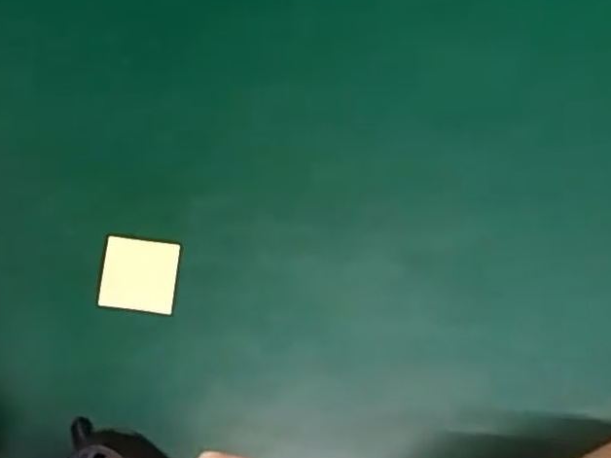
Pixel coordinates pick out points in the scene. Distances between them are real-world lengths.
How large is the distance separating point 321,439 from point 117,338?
0.148 feet

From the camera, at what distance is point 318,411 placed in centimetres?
14.9

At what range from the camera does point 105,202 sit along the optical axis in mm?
156

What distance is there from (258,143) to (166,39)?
0.111 feet

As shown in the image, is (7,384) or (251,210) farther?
(251,210)

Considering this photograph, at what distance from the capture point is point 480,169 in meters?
0.17

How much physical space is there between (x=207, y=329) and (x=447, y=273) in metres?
0.05

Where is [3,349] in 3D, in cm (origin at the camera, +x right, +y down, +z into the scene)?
(-6.1, 2.4, 14.0)

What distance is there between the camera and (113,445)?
10.5 cm

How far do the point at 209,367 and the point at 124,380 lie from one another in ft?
0.06

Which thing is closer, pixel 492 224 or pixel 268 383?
pixel 268 383

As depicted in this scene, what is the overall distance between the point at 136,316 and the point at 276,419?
0.04 metres

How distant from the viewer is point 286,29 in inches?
7.22

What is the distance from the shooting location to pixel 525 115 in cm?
18.1

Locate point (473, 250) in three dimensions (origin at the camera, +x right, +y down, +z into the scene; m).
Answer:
(0.034, 0.005, 0.167)

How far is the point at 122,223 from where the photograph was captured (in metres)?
0.15

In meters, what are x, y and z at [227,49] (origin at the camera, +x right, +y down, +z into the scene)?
(-0.019, -0.042, 0.177)

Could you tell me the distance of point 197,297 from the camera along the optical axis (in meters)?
0.15

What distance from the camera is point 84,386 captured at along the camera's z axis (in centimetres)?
14.1
